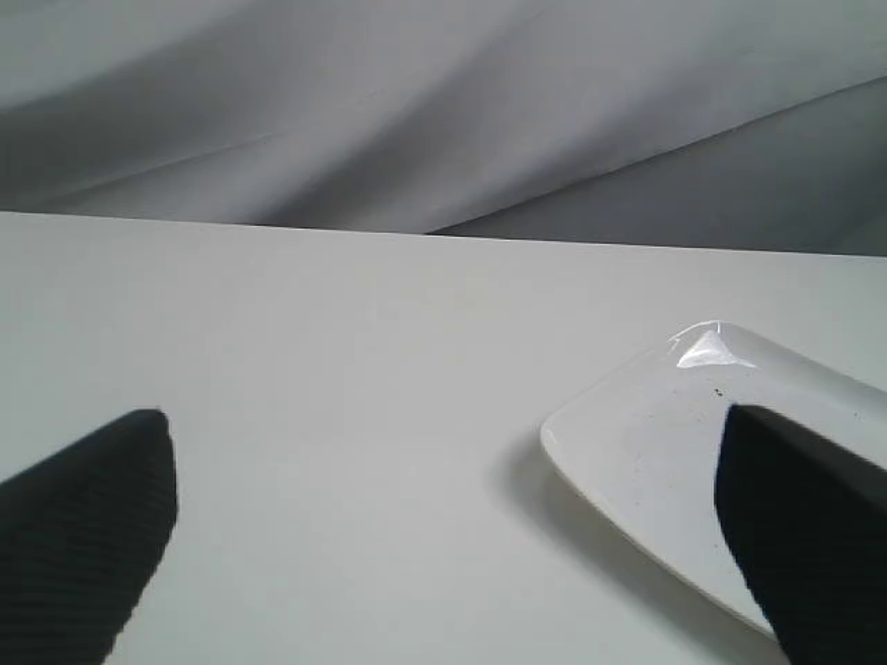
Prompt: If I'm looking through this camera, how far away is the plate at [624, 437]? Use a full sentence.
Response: From the lens, the plate at [624, 437] is about 40.7 centimeters away.

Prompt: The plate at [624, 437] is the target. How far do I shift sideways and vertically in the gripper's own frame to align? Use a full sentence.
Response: The alignment correction needed for the plate at [624, 437] in gripper coordinates is 10.7 centimeters right and 14.6 centimeters down.

